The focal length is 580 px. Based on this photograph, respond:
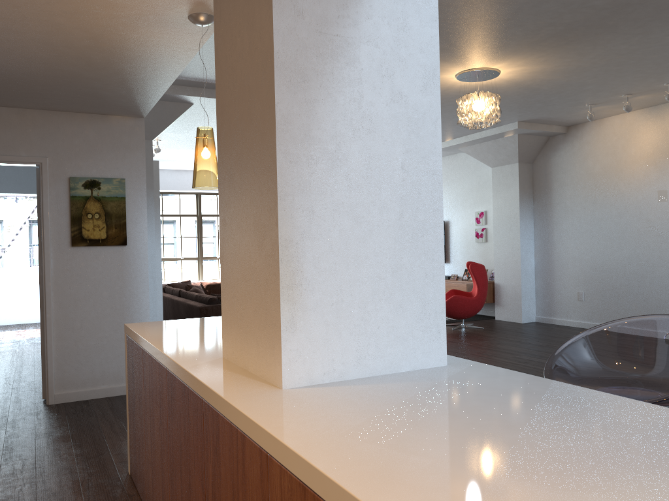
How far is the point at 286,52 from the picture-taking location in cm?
170

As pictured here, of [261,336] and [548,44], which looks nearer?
[261,336]

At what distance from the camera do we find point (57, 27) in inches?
123

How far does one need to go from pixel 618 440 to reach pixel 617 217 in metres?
7.59

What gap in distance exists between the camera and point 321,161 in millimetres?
1748

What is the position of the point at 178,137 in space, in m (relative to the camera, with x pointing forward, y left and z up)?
(8.75, 2.36, 1.70)

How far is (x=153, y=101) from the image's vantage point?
15.5 ft

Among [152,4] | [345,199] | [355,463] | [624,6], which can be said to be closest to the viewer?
[355,463]

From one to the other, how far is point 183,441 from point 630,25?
4.60 m

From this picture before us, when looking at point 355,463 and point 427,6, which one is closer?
point 355,463

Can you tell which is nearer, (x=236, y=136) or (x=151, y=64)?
(x=236, y=136)

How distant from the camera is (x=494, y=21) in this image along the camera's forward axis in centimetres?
449

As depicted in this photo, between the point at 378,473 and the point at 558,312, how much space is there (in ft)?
28.1

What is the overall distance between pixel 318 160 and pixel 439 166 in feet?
1.48

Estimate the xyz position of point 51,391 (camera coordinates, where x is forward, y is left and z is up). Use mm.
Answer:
(4912, 2396, -1194)

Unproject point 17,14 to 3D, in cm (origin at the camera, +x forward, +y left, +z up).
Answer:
(295, 161, 120)

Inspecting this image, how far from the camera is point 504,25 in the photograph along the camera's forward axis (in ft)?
15.0

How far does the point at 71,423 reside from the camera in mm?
4338

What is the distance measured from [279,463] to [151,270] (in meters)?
5.65

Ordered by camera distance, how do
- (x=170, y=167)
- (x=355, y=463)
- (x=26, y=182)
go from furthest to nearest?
(x=170, y=167) → (x=26, y=182) → (x=355, y=463)

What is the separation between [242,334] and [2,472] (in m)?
2.37

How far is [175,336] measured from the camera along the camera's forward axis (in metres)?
2.80

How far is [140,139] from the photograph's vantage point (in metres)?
5.27
